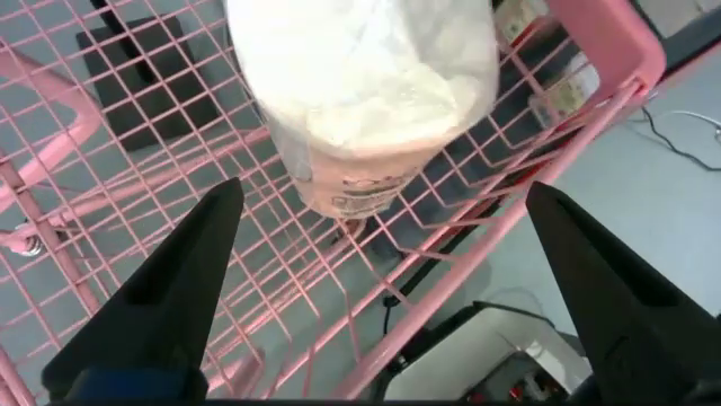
### Depth estimate for pixel (669,303), please. No need to be exact. Don't use digits.
Seventy-seven millimetres.

### camera to pixel (175,264) distance pls
No need to be exact. Don't use digits.
Ninety-one millimetres.

### what depth is pixel (673,345) at
No need to be exact. Don't use digits.
Sixty-seven millimetres.

### From this vantage point, how far off is pixel (136,362)? No need to be exact. Don't use digits.
Sixty-six millimetres.

### How far does pixel (309,93) lie from the point of view of this shot? No need to be exact. Don't use digits.
One hundred millimetres.

